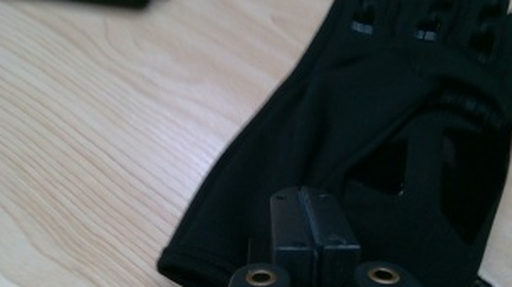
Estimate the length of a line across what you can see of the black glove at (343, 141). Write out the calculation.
Physical size ≈ 9.7 cm
Edges: (250, 122), (505, 174)
Size in the image = √((505 - 250)² + (174 - 122)²) = 260 px
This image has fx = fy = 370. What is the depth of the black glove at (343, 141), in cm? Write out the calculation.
Distance = focal length · physical size / size in the image = 370 · 9.7 / 260 = 13.8 cm
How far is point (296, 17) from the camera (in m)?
0.204
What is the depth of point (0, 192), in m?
0.147
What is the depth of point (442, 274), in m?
0.096
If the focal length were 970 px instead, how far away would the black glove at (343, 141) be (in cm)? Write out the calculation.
Distance = focal length · physical size / size in the image = 970 · 9.7 / 260 = 36.2 cm
